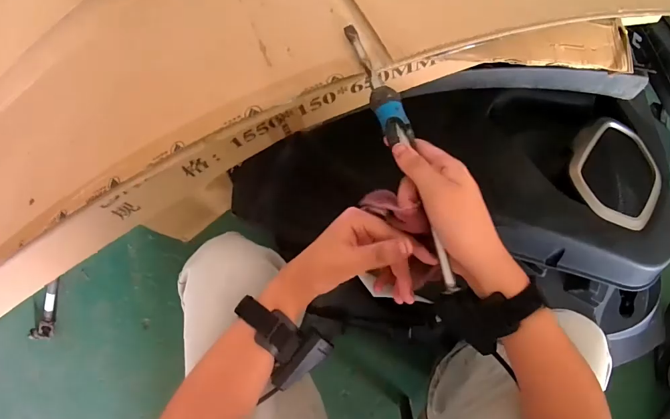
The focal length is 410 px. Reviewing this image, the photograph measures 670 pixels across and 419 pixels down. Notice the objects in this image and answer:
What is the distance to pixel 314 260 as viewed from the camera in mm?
360

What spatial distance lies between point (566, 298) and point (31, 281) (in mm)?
949

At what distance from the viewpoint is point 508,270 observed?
30.0 cm

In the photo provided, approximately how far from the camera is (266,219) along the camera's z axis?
2.149 feet

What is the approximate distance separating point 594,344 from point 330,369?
59.0 cm

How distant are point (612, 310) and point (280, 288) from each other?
694 millimetres

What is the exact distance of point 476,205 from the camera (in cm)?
31.1

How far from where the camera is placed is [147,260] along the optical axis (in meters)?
0.926

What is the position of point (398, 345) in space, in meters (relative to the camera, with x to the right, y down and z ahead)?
(0.126, 0.255, 0.755)

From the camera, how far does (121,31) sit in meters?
0.437

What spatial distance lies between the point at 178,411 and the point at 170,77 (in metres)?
0.344

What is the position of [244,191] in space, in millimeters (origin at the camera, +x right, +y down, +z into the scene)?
(-145, -31, 658)

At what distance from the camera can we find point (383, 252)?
327 millimetres

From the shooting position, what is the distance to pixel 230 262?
16.65 inches

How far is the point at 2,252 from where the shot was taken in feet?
1.353

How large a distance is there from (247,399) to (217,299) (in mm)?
111

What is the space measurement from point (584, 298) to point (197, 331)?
25.20 inches

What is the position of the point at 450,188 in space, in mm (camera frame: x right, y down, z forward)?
(87, -18, 304)
